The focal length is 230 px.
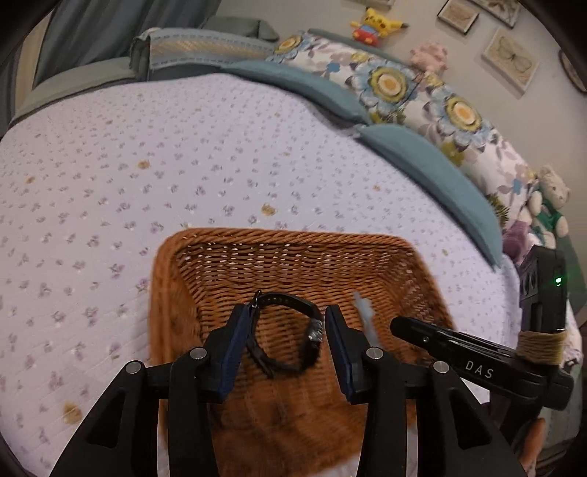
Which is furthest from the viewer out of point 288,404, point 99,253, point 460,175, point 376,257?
point 460,175

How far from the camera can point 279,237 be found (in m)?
0.20

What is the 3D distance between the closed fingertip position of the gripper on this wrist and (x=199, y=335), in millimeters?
92

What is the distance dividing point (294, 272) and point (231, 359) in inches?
5.78

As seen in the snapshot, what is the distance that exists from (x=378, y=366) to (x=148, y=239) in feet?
0.79

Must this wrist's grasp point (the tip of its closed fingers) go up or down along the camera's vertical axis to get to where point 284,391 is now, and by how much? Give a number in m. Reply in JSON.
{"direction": "down", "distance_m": 0.081}

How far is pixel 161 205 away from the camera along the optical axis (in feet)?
0.81

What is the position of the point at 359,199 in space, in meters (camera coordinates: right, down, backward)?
(0.146, -0.106, -0.446)

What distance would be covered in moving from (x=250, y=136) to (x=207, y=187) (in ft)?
0.70

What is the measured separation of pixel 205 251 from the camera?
0.581 feet

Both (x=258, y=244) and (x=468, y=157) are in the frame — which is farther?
(x=468, y=157)

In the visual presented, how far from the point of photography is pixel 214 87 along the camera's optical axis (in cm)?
60.4

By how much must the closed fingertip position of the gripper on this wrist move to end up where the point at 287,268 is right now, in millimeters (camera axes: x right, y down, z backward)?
(-1, -18, -89)

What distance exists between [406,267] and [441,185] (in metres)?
0.47

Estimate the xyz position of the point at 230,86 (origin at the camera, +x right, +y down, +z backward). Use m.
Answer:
(-0.209, -0.586, -0.632)

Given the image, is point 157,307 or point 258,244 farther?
point 258,244

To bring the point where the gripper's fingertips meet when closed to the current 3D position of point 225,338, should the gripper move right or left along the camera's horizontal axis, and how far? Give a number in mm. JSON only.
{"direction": "left", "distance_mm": 27}

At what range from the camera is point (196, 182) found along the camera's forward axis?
0.29m

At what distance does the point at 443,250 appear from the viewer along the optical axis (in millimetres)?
446

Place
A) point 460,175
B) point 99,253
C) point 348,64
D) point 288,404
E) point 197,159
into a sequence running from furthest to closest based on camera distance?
point 348,64 > point 460,175 > point 197,159 > point 99,253 > point 288,404

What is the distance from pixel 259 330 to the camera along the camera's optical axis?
189mm

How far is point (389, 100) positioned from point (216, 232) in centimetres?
91.4

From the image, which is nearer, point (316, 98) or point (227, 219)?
point (227, 219)

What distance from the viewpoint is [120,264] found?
183mm

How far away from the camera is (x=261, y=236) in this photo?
193 mm

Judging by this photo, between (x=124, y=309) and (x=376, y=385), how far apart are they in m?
0.20

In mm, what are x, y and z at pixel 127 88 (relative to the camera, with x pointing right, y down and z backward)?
(-527, -532, -451)
